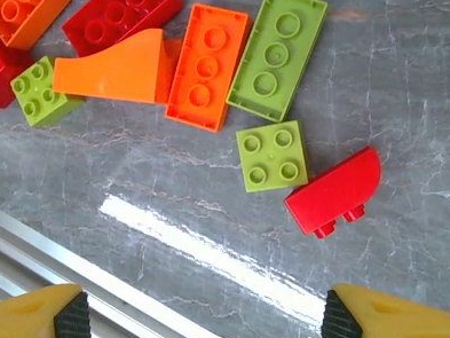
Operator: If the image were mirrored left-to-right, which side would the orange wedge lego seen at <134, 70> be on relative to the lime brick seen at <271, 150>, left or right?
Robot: Right
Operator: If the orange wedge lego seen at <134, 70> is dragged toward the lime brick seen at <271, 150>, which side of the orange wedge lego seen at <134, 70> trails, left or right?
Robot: Left
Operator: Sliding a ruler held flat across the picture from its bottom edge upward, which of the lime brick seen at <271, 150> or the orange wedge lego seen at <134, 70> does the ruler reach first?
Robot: The lime brick
